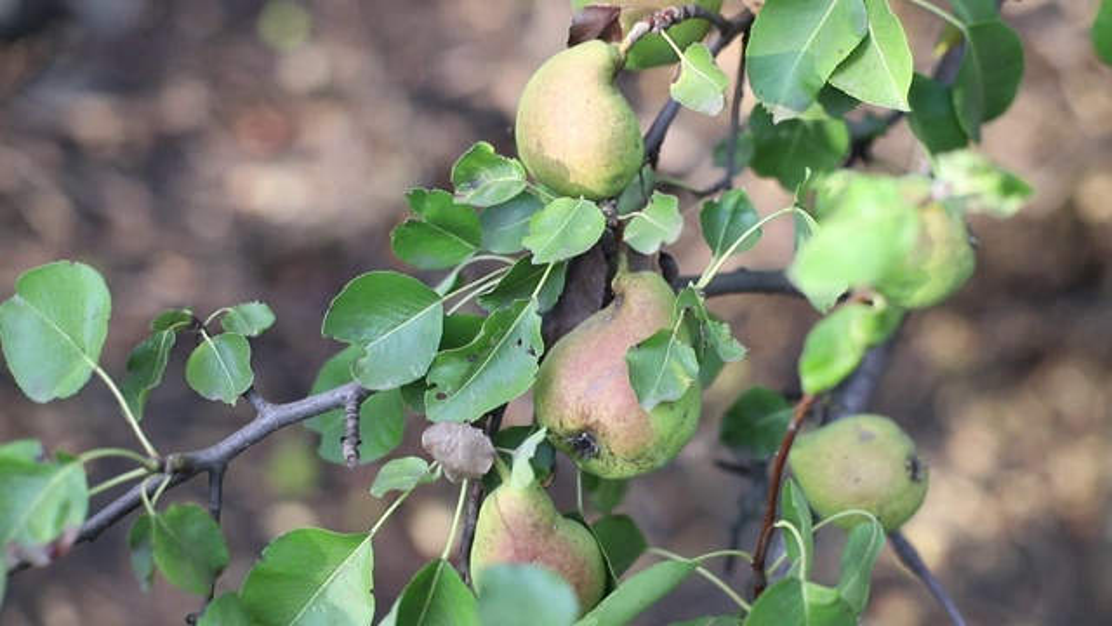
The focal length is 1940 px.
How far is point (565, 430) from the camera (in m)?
0.71
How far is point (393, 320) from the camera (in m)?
0.74
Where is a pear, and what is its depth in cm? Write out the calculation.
Position in the image: (605, 388)
Opposite edges: (603, 477), (626, 266)
Size in pixels = sqrt((626 - 603)**2 + (477 - 266)**2) = 212 px
Actual size ~ 7.7 cm
Depth = focal length * actual size / size in pixels = 1940 * 7.7 / 212 = 70.5 cm
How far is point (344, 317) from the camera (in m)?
0.74
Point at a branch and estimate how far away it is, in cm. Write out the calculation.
Position in the image: (218, 456)
Opposite edges: (9, 571), (357, 383)
Size in pixels = sqrt((357 - 9)**2 + (571 - 383)**2) = 396 px
Actual size ~ 14.7 cm
Depth = focal length * actual size / size in pixels = 1940 * 14.7 / 396 = 72.0 cm
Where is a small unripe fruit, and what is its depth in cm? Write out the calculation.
Position in the image: (860, 470)
Opposite edges: (791, 452), (925, 487)
Size in pixels = sqrt((925 - 791)**2 + (487 - 452)**2) = 138 px
Actual size ~ 6.0 cm
Depth = focal length * actual size / size in pixels = 1940 * 6.0 / 138 = 84.3 cm
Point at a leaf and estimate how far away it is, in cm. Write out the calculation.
Position in the image: (487, 366)
Opposite edges: (430, 418), (539, 317)
Size in pixels = sqrt((539 - 430)**2 + (418 - 317)**2) = 149 px
Actual size ~ 5.5 cm
Depth = focal length * actual size / size in pixels = 1940 * 5.5 / 149 = 71.6 cm
